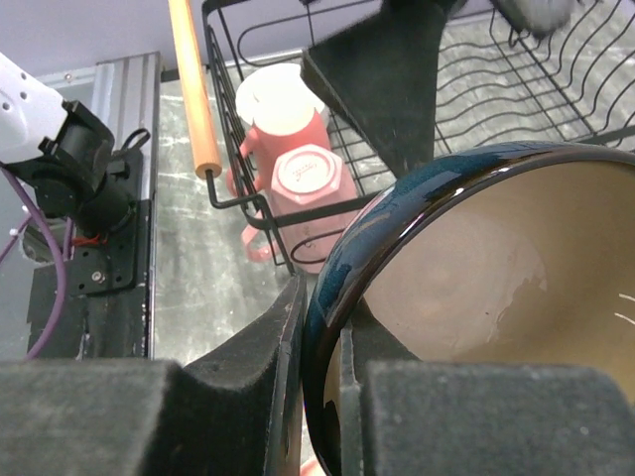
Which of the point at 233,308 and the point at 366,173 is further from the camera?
the point at 366,173

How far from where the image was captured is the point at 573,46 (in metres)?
0.59

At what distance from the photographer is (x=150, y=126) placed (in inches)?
23.55

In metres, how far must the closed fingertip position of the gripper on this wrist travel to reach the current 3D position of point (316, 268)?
0.26

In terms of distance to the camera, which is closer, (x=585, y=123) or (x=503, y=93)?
(x=585, y=123)

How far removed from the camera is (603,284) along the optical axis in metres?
0.14

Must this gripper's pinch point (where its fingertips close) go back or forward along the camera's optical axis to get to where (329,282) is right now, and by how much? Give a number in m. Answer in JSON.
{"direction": "back", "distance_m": 0.043}

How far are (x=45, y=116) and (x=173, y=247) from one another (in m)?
0.18

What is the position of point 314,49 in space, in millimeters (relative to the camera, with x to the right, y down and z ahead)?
(-1, -82, 186)

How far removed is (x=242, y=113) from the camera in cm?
48.9

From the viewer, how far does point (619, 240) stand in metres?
0.13

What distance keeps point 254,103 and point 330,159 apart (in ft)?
0.59

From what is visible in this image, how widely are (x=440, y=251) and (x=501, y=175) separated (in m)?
0.05

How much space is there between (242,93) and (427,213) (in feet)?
1.52

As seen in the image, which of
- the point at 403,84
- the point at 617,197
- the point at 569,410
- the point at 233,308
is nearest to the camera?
the point at 569,410

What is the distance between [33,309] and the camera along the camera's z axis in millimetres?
473

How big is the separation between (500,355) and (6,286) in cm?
53.5

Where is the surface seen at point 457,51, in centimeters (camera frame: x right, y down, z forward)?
(20.6, -27.3, 61.4)

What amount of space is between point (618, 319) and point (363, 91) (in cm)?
12.9

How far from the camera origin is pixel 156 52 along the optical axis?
26.65 inches

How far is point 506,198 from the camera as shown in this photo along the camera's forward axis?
0.409ft

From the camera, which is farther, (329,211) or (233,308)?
(233,308)

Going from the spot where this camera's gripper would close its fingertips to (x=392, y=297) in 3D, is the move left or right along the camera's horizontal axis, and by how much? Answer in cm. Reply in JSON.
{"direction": "right", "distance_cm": 2.1}

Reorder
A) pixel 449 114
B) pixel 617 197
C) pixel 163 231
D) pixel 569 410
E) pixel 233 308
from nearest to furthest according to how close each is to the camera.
pixel 569 410
pixel 617 197
pixel 233 308
pixel 163 231
pixel 449 114

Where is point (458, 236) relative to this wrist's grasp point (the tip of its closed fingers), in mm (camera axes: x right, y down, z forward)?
(42, -18, -16)

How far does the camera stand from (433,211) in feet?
0.29

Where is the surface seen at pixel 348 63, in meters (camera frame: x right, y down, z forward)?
(0.014, -0.075, 0.184)
